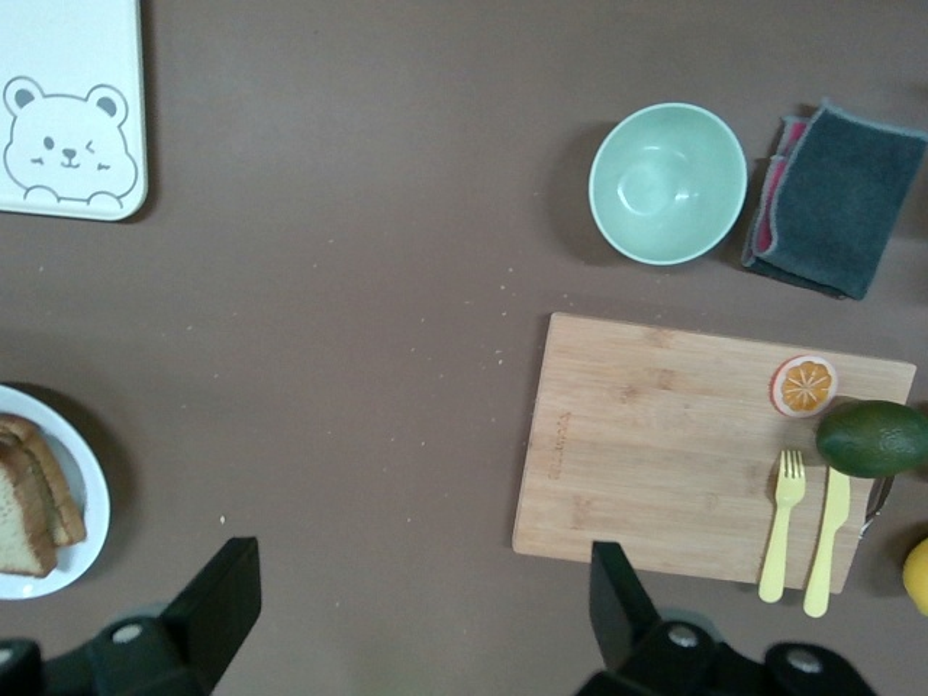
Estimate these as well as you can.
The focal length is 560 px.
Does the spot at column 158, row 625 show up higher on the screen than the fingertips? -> No.
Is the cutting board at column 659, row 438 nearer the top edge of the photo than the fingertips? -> Yes.
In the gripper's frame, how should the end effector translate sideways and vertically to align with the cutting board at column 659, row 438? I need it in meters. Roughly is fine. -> Move the gripper 0.19 meters to the right and 0.06 meters down.
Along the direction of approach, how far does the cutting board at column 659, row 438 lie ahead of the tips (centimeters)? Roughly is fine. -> 34 centimeters or so.
